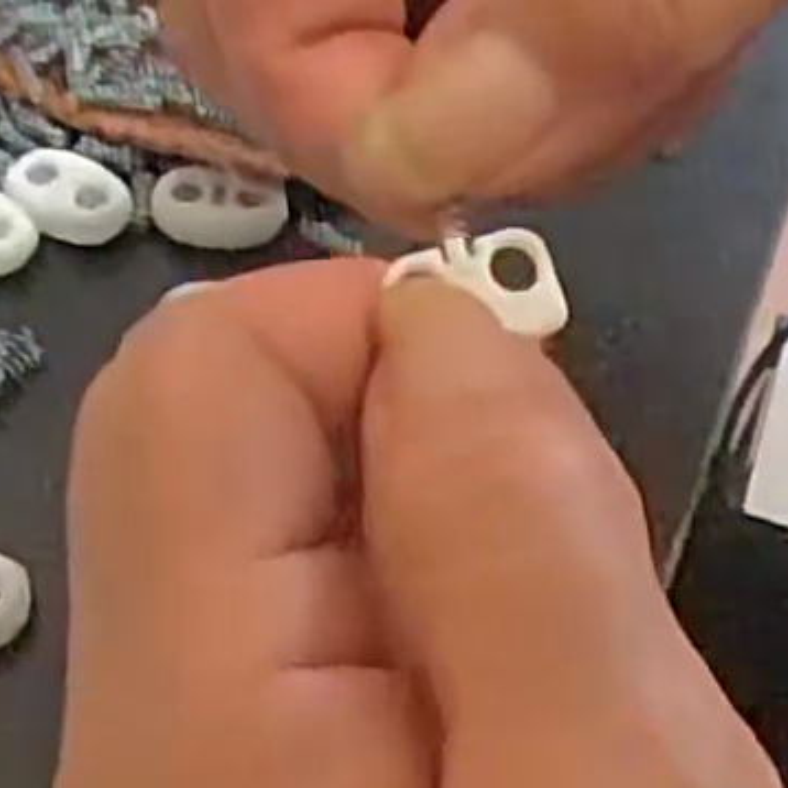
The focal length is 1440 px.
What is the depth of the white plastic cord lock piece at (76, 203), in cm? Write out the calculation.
Edges: (7, 170), (130, 224)
Physical size ≈ 2.3 cm
Size in the image = √((130 - 7)² + (224 - 170)²) = 134 px
Distance = focal length × physical size / size in the image = 1440 × 2.3 / 134 = 24.7 cm
